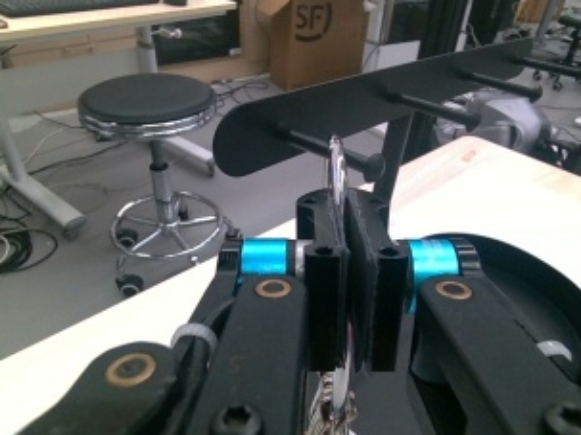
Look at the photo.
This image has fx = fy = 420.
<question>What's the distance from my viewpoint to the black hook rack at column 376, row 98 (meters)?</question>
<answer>approximately 0.17 meters</answer>
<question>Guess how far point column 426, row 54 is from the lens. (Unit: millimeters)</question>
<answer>approximately 1202 millimeters</answer>
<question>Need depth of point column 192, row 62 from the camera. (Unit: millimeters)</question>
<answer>approximately 2479 millimeters</answer>
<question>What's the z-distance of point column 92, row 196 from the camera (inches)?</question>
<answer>approximately 60 inches</answer>
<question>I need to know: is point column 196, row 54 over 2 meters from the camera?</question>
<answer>yes</answer>
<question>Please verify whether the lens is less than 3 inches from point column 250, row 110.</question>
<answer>no</answer>
